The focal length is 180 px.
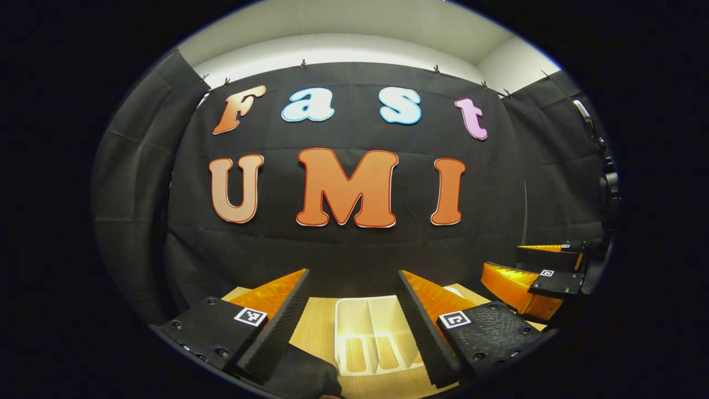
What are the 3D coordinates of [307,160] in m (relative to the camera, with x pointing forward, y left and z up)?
(0.604, 0.164, 0.175)

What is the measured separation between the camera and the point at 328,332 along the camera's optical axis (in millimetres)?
428

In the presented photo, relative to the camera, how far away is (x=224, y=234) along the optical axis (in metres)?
0.625

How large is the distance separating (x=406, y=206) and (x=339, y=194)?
0.255m

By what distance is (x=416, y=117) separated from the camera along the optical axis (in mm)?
603

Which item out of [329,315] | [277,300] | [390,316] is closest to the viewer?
[277,300]

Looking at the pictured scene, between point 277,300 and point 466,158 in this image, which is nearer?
point 277,300

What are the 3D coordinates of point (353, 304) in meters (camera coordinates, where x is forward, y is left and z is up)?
(0.405, 0.001, -0.307)

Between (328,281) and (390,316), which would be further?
(328,281)

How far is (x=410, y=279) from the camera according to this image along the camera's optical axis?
0.413 ft

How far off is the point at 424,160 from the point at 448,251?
1.412 feet

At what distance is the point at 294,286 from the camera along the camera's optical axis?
0.109m

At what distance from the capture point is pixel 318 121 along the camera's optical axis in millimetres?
596

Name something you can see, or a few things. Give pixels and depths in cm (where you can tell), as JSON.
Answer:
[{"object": "table", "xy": [316, 327], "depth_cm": 45.4}, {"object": "white rack", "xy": [371, 338]}]

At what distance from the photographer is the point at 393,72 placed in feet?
1.947

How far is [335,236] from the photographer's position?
0.647 m

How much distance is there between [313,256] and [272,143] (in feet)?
1.726

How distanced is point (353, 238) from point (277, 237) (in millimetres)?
300
